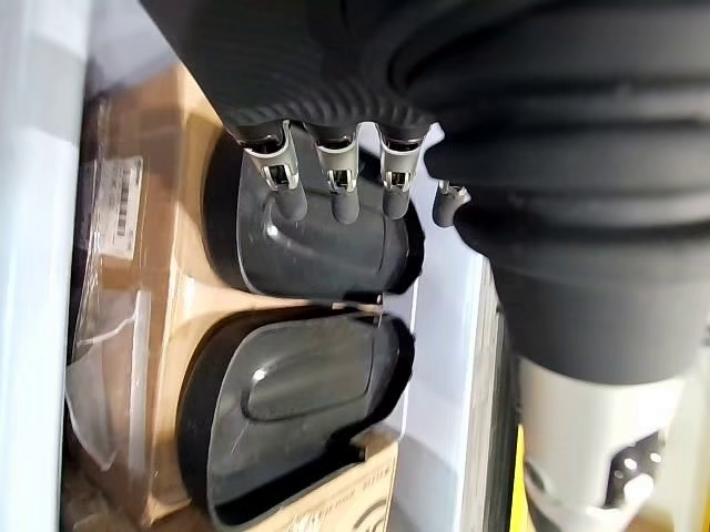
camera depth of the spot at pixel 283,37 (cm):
6.2
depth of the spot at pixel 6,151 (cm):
13.8
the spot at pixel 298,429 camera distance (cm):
33.0
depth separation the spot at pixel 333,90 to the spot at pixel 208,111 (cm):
15.9
